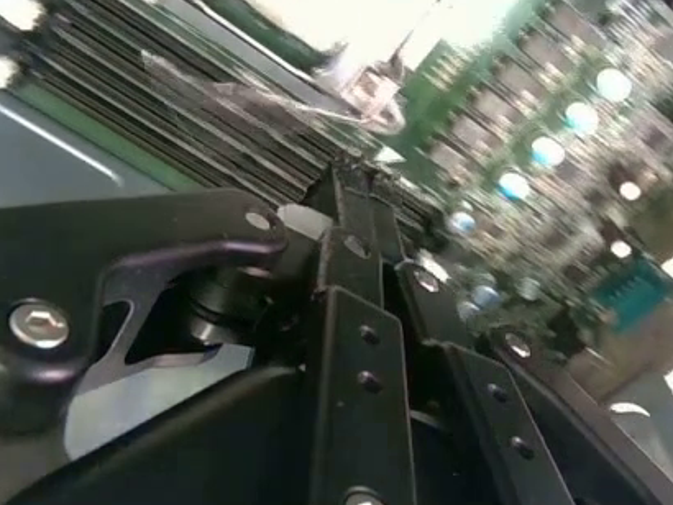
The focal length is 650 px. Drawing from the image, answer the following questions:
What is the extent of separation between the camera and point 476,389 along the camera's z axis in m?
0.092

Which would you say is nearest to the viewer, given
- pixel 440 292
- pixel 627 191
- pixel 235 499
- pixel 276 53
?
pixel 235 499

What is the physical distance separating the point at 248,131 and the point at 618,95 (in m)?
0.112

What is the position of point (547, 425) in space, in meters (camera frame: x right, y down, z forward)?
(0.034, 0.028, 0.106)

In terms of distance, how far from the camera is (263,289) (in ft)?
0.358

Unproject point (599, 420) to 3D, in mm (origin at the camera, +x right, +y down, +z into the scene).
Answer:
(43, 28, 109)

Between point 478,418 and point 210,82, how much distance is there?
5.69 inches

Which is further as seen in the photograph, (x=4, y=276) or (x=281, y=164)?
(x=281, y=164)

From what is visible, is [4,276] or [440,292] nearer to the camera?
[4,276]

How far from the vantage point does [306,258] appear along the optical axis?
11.9 cm

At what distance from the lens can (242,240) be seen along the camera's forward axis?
103 mm

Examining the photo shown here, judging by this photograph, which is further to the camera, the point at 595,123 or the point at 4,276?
the point at 595,123

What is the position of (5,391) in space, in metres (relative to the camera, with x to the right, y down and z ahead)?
(-0.033, 0.014, 0.064)

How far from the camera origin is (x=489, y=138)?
0.677ft

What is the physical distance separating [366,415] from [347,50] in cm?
13.5

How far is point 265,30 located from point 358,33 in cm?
2.7

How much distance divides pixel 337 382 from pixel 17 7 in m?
0.150

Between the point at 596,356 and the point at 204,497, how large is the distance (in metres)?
0.190

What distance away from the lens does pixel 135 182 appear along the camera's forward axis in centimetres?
21.3

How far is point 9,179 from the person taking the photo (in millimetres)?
202

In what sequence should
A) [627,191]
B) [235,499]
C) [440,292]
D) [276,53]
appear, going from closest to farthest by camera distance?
[235,499], [440,292], [276,53], [627,191]

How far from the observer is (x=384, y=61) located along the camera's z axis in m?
0.190

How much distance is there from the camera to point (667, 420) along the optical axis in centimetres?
20.5
